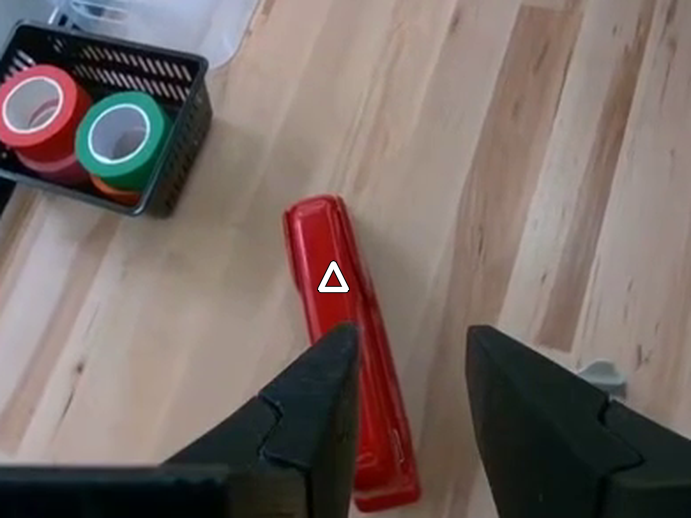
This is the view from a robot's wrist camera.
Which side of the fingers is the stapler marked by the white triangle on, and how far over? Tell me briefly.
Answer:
It comes to 1.0 inches to the left.
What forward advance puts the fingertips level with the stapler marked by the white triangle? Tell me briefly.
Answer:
Still 7.8 inches.
